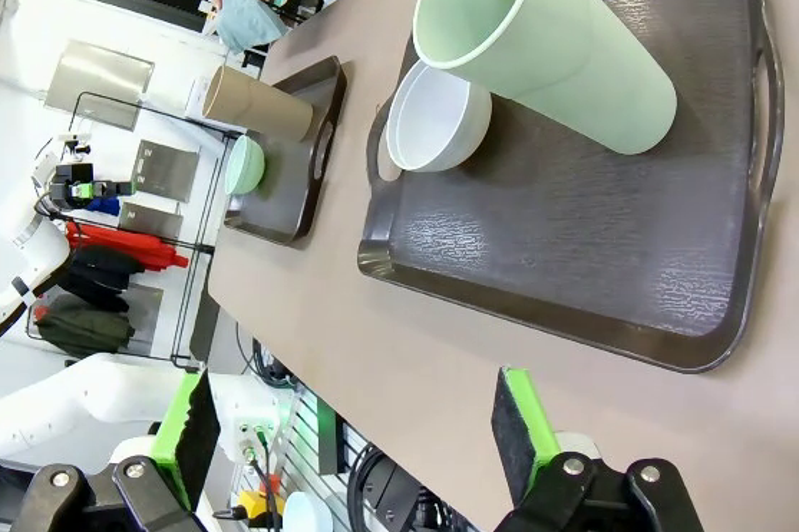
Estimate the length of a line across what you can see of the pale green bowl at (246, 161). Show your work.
Actual size ≈ 10.1 cm
Edges: (237, 195), (253, 141)
Size in the image = √((253 − 237)² + (195 − 141)²) = 56 px
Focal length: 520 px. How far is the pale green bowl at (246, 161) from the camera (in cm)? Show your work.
Depth = focal length × actual size ÷ size in the image = 520 × 10.1 ÷ 56 = 93.8 cm
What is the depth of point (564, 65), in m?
0.22
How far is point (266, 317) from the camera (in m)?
0.80
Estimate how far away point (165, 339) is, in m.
4.41
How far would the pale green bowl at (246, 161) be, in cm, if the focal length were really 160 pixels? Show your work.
Depth = focal length × actual size ÷ size in the image = 160 × 10.1 ÷ 56 = 28.9 cm
